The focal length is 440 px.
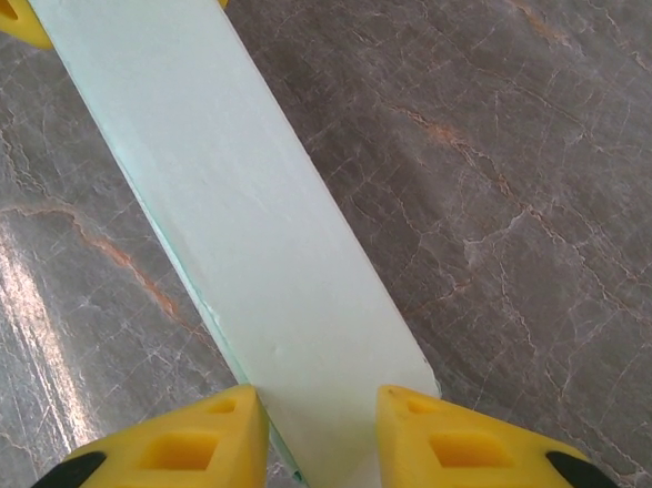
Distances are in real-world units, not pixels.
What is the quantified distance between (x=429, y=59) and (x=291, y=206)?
19.0cm

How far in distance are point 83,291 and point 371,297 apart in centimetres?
15.9

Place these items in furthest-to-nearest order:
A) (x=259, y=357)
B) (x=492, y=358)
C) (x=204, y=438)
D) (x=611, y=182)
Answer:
(x=611, y=182), (x=492, y=358), (x=259, y=357), (x=204, y=438)

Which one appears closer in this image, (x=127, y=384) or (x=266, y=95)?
(x=266, y=95)

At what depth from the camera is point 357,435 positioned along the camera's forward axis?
0.319 feet

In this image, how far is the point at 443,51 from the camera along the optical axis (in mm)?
251

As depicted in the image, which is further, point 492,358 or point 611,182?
point 611,182

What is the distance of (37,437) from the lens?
18.6cm

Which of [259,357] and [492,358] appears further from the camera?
[492,358]

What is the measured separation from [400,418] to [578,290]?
0.639ft

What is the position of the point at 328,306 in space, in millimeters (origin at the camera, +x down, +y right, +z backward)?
(14, 1, -99)

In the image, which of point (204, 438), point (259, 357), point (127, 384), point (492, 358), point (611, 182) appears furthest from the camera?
point (611, 182)

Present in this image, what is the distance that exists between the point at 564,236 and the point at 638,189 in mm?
57

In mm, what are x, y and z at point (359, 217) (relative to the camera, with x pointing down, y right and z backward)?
(-13, 17, -224)

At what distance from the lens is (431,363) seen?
212mm

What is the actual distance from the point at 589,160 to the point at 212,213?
23.4 centimetres

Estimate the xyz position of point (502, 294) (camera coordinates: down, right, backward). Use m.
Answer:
(0.026, 0.091, -0.223)

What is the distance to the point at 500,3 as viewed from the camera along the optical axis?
262 mm

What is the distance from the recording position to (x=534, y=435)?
0.070 meters

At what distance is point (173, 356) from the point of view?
20.0cm

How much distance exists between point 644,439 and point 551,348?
6.3 cm

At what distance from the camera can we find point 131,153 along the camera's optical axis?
9.5cm

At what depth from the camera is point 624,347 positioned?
22.5cm
